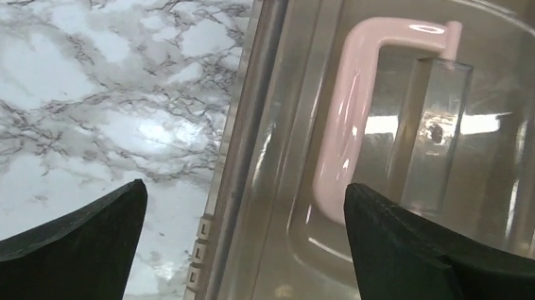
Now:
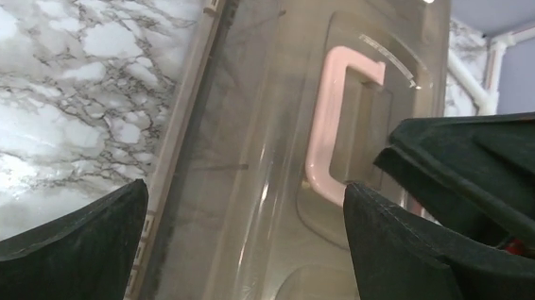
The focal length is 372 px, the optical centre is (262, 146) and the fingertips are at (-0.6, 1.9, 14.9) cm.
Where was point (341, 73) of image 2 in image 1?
[370, 57]
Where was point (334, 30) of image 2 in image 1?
out of view
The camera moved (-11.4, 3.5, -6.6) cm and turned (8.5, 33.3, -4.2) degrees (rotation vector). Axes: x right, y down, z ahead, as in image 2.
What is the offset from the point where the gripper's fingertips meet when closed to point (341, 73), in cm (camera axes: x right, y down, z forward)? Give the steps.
In image 1: (370, 57)
Lens distortion: small
With the camera's turn undone = (370, 57) rotated by (-8.5, -33.3, 4.2) degrees = (152, 115)
Disparity in x = 152 - 341 = -189 px
Pixels from centre = 152 - 262 = -110 px
Depth = (focal length * move right - pixels from centre * move ahead) / disparity = (372 * (-11.4) - (-110) * (-6.6)) / (-189) = (-4240.8 - 726) / (-189) = -4966.8 / (-189) = 26.3 cm
Right of the camera = (x - centre x) * depth / focal length = (341 - 262) * 26.3 / 372 = 5.6 cm
Down from the camera = (y - centre y) * depth / focal length = (73 - 146) * 26.3 / 372 = -5.2 cm
Offset = (right, down, depth) - fingertips = (5.6, -5.2, 26.3) - (-0.6, 1.9, 14.9) = (6.2, -7.1, 11.4) cm
Between the fingers? no
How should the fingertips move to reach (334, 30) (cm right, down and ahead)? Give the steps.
In image 1: out of view, so can't triangulate
Depth ~ 26.4 cm
Right of the camera = (x - centre x) * depth / focal length = (334 - 262) * 26.4 / 372 = 5.1 cm
Down from the camera = (y - centre y) * depth / focal length = (30 - 146) * 26.4 / 372 = -8.2 cm
Offset = (right, down, depth) - fingertips = (5.1, -8.2, 26.4) - (-0.6, 1.9, 14.9) = (5.7, -10.1, 11.5) cm
Between the fingers? no
